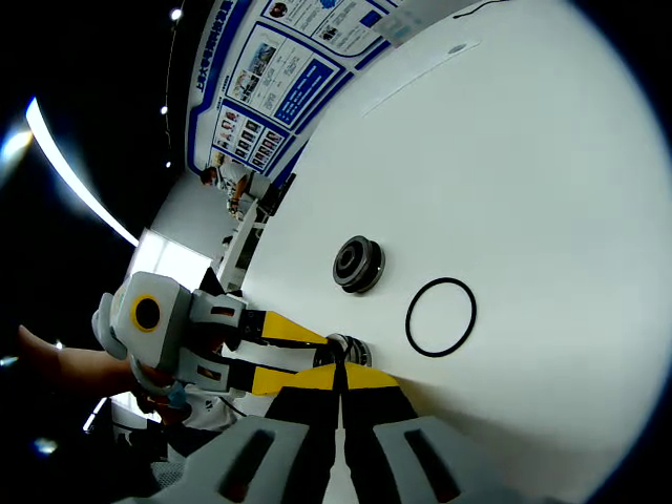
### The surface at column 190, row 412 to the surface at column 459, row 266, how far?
Around 84.9 cm, point to point.

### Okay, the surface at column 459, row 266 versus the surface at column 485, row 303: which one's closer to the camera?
Pretty sure it's the surface at column 485, row 303.

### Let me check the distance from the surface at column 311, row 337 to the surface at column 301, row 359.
Around 7.3 cm, point to point.

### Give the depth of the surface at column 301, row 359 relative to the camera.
The camera is 19.4 cm from the surface at column 301, row 359.

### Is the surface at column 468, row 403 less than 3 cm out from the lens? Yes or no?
no

